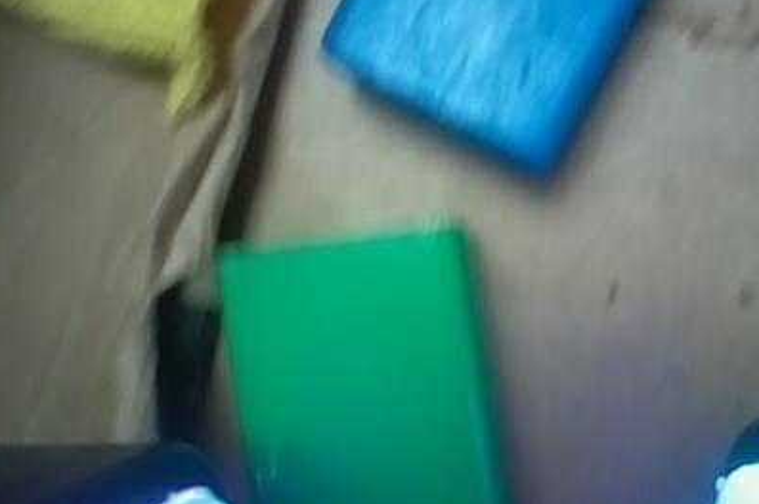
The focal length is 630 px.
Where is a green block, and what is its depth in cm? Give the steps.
Location: (350, 335)
Endpoints: (256, 498), (500, 458)
Size in pixels = √((500 - 256)² + (498 - 458)²) = 247 px
Actual size ≈ 2.9 cm
Depth = focal length × actual size / size in pixels = 630 × 2.9 / 247 = 7.4 cm
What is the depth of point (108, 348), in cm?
9.2
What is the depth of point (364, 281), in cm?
7.1
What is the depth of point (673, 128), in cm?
7.8
